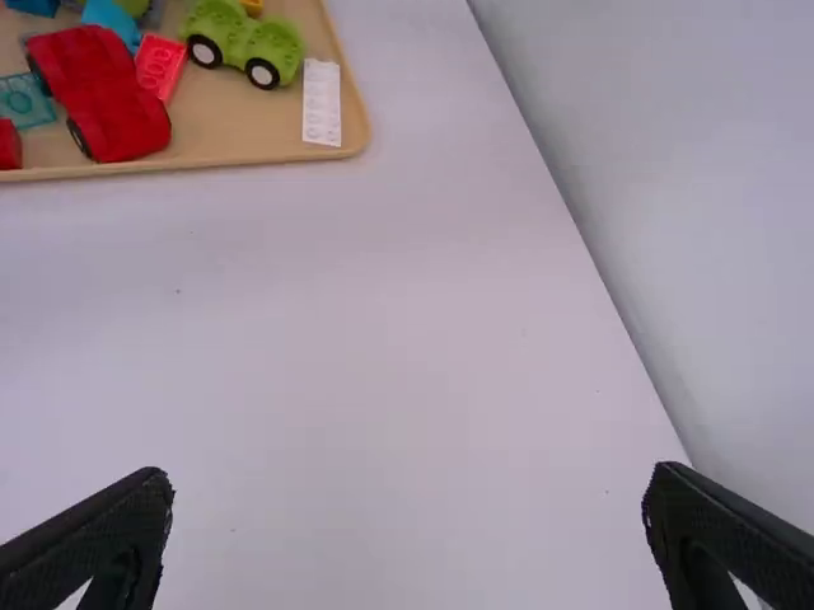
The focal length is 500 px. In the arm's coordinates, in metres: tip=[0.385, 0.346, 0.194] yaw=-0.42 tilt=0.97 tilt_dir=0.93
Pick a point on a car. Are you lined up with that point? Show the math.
Car: pixel (221, 37)
Where the gripper would land if lowered vertically: (295, 547)
Offset right in the picture ≈ -0.098 m
Offset up in the picture ≈ 0.369 m
Picture right, in the arm's axes = (cos(yaw), sin(yaw)) = (cos(-0.42), sin(-0.42)) = (0.913, -0.408)
Picture up, in the arm's axes = (-sin(yaw), cos(yaw)) = (0.408, 0.913)
Move = offset right · picture right + offset up · picture up = -0.098 · (0.913, -0.408) + 0.369 · (0.408, 0.913) = (0.061, 0.377) m
Target = tip + move = (0.385, 0.346) + (0.061, 0.377) = (0.446, 0.723) m
Distance to move = √(0.061² + 0.377²) = 0.382 m
Lined up (within 0.02 m)? 0.382 ≥ 0.02, so no
